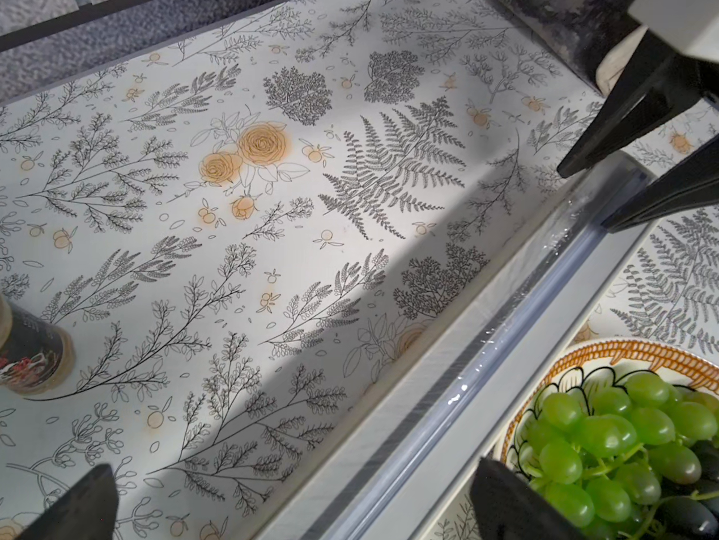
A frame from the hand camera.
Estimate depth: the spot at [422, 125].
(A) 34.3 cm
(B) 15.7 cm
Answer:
A
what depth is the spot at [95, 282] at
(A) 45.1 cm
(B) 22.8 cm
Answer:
B
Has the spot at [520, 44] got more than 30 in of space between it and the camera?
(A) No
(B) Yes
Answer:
A
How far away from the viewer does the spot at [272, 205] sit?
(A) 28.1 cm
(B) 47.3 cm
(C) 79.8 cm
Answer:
A
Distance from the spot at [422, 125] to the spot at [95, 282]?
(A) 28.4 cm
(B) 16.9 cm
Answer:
A
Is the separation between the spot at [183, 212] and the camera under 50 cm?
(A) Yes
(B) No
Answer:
A
